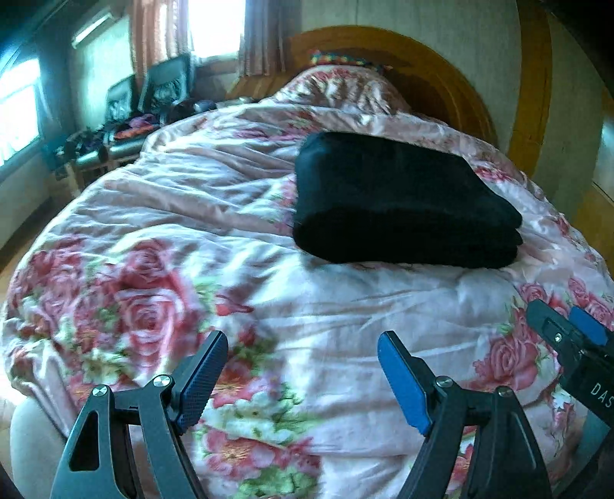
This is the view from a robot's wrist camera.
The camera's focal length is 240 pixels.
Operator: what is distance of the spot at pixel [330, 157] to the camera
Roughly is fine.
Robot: The spot at pixel [330, 157] sits about 27 cm away.
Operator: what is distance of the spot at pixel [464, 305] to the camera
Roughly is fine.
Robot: The spot at pixel [464, 305] sits about 16 cm away.
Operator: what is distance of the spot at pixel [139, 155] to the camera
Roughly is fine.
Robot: The spot at pixel [139, 155] sits about 126 cm away.
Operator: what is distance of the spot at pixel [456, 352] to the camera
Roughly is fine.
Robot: The spot at pixel [456, 352] sits about 14 cm away.
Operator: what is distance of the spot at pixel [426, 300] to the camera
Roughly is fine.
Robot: The spot at pixel [426, 300] sits about 17 cm away.
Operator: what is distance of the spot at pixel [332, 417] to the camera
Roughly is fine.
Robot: The spot at pixel [332, 417] sits about 13 cm away.
